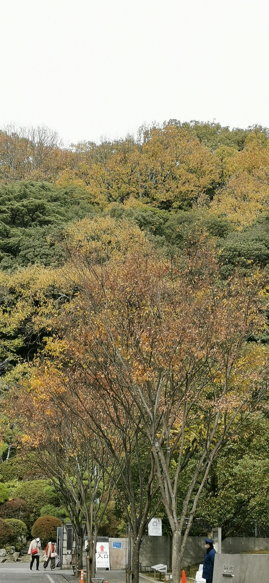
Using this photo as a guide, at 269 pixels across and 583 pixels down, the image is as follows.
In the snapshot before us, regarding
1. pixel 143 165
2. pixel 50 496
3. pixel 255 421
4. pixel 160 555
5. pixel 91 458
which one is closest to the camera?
pixel 255 421

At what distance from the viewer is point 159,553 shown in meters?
29.2

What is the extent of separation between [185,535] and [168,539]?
17621 mm

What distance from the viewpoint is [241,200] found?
173ft

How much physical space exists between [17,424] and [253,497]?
14558 mm

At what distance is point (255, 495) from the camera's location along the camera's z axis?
20.2 meters

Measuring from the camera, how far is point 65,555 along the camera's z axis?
35.8 meters

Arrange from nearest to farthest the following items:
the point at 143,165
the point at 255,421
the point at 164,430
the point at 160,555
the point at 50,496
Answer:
1. the point at 164,430
2. the point at 255,421
3. the point at 160,555
4. the point at 50,496
5. the point at 143,165

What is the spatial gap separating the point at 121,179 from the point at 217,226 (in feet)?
52.9

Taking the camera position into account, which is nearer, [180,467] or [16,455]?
[180,467]

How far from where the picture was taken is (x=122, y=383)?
1426 cm

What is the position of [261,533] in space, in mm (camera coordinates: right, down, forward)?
(3017, 5747, 16794)

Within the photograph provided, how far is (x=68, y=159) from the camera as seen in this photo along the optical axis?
66.7m

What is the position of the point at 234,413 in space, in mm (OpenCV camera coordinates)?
(2029, 2487, 14428)

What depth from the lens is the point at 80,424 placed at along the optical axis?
22327mm

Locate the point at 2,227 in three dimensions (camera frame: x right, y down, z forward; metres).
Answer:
(-9.38, -4.59, 50.92)

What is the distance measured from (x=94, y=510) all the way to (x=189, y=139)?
4787cm

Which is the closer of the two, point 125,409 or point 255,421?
point 125,409

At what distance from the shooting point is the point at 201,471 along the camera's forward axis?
46.3ft

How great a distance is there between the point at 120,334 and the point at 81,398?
23.5 ft

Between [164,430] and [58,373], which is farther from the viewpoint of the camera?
[58,373]

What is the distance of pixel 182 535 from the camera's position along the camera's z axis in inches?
894

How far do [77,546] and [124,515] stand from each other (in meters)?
3.19
